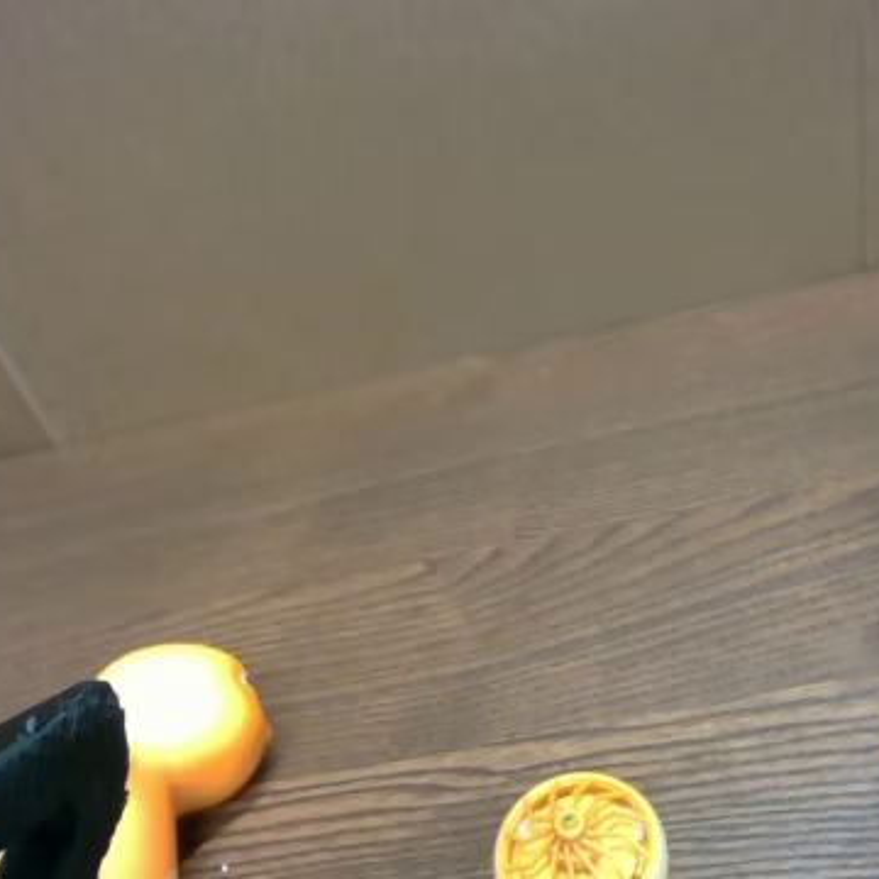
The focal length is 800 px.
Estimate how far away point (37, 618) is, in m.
0.441
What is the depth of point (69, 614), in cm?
43.6
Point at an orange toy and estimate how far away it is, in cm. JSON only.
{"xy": [198, 731], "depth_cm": 27.9}
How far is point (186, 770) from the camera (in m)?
0.276
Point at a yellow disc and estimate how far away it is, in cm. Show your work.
Pixel: (582, 826)
Endpoints: (501, 825), (660, 825)
Size in the image = 660 - 501 = 159 px
Actual size ≈ 4.8 cm
Depth = focal length * actual size / size in the image = 800 * 4.8 / 159 = 24.2 cm
